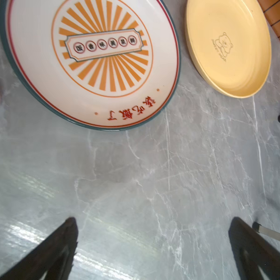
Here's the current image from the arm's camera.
In the plane perpendicular to the gripper's axis, the tool must move to align with the sunburst plate at 91,57 by 8 cm to the left and 8 cm up.
